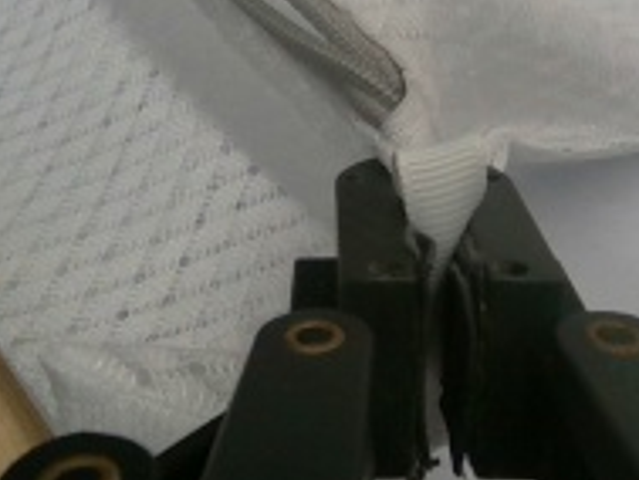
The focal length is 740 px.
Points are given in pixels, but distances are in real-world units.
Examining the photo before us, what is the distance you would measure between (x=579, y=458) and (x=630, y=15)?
13.0cm

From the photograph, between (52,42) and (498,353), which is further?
(52,42)

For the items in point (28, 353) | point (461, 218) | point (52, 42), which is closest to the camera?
point (461, 218)

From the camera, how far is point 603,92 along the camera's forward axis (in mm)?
158

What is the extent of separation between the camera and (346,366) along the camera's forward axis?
68 mm

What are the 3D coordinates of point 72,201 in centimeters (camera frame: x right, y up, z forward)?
(-5.5, 0.9, 16.6)

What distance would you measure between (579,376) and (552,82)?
106 mm

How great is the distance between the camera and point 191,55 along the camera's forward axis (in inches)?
6.78

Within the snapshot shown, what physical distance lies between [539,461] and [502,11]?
109 mm

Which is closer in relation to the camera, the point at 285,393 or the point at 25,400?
the point at 285,393

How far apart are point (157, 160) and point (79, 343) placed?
4.4 centimetres

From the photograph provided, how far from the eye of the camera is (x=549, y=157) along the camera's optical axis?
0.16 m

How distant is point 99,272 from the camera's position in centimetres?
15.6

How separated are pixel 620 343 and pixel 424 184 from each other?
3.0cm

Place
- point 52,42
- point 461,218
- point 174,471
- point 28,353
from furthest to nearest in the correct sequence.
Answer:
1. point 52,42
2. point 28,353
3. point 461,218
4. point 174,471

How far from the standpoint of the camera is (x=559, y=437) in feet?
0.24

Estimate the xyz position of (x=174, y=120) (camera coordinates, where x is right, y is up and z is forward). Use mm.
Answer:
(-33, 28, 170)

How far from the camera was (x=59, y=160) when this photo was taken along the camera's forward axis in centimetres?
17.0

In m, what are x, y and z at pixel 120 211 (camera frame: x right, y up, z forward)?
(-0.044, 0.007, 0.164)

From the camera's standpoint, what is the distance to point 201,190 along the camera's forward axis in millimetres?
164

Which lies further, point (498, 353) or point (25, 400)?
point (25, 400)

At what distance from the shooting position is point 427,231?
0.09 meters

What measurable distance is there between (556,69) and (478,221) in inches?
3.36
